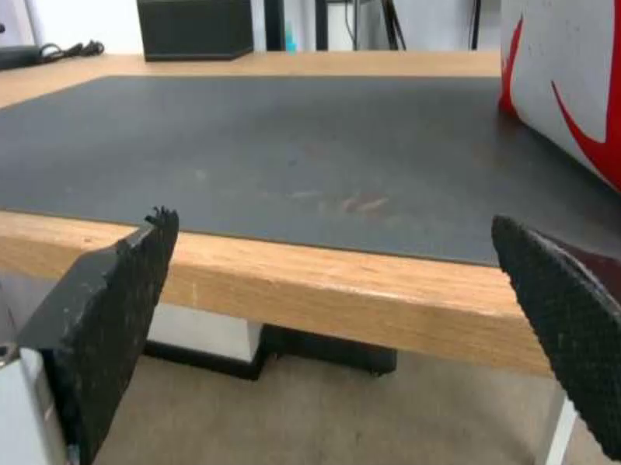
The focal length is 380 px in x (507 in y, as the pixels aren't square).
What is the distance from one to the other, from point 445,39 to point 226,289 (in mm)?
2948

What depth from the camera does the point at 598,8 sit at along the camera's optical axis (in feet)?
0.62

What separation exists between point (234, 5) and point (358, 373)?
91.7cm

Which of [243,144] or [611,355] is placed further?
[243,144]

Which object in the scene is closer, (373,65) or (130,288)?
(130,288)

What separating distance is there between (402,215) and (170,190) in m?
0.16

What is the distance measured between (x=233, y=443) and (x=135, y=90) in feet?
2.69

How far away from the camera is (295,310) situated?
0.627 ft

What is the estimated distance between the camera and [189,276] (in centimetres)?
20.4

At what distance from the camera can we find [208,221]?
23.5 cm

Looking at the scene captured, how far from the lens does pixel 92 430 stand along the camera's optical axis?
77 mm

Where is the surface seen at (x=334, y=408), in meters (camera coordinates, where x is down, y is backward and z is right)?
(0.404, -1.167, 0.073)

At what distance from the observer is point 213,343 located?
127.8cm

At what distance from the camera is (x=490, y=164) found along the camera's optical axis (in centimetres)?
28.1

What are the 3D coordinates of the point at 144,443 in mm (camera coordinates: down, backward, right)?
(463, -1105, -484)

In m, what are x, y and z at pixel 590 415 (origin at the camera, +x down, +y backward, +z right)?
(0.030, -0.083, 0.060)

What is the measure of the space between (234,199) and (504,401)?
46.64 inches

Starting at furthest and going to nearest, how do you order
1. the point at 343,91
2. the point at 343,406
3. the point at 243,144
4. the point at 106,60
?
the point at 343,406 → the point at 106,60 → the point at 343,91 → the point at 243,144

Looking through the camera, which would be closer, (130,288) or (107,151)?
(130,288)

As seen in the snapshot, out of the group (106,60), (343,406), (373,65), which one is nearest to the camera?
(373,65)

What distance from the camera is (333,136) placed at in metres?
0.35

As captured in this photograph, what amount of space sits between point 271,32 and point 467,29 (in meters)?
2.23

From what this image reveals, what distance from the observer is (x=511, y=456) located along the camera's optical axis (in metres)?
1.04
